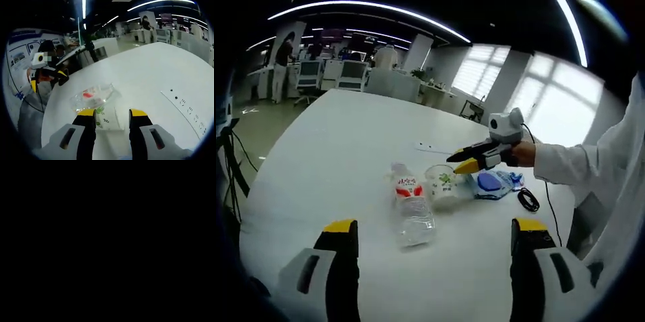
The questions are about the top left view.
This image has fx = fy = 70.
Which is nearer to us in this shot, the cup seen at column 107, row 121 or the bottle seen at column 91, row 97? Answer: The cup, it seems.
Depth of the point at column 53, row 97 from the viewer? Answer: Looks like 33.2 centimeters.
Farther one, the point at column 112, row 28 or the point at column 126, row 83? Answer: It's the point at column 112, row 28.
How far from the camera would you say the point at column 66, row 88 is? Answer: Its depth is about 37.0 centimeters.
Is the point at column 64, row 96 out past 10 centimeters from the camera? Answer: Yes.
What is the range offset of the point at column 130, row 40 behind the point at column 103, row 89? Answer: 406.2 centimeters, approximately.
